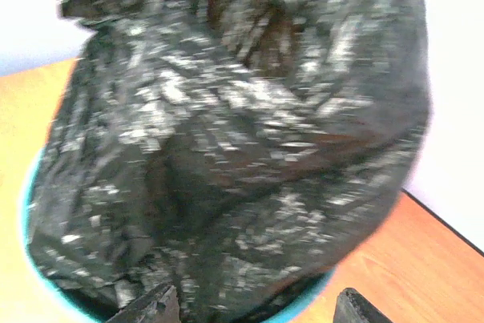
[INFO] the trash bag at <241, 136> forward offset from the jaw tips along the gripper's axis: 50 millimetres.
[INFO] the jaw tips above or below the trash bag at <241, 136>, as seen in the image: Below.
